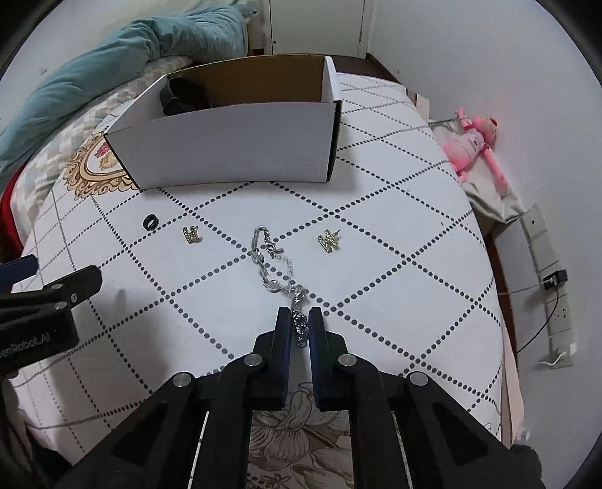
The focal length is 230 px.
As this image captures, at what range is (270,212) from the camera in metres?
0.161

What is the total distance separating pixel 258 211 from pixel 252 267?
4.3cm

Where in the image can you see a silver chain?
(273, 265)

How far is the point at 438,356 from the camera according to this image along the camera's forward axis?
0.380 ft

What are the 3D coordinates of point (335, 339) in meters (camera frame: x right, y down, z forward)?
(0.015, 0.036, 0.095)

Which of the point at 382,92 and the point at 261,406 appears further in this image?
the point at 382,92

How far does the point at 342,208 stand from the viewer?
163 millimetres

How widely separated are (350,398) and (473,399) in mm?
117

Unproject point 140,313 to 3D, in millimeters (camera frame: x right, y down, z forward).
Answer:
(-107, 39, 127)

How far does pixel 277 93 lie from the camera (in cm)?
20.1

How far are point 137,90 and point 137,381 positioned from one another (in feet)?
2.181

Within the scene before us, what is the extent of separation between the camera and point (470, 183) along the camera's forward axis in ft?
1.706

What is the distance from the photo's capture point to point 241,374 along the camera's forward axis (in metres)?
0.070

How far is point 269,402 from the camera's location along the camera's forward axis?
0.211 feet

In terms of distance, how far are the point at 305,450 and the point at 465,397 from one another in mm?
107

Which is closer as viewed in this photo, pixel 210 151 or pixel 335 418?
pixel 335 418

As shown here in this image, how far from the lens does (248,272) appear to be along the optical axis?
0.463 feet

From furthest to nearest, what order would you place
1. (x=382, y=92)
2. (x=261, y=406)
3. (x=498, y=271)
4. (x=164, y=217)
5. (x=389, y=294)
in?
(x=498, y=271) → (x=382, y=92) → (x=164, y=217) → (x=389, y=294) → (x=261, y=406)
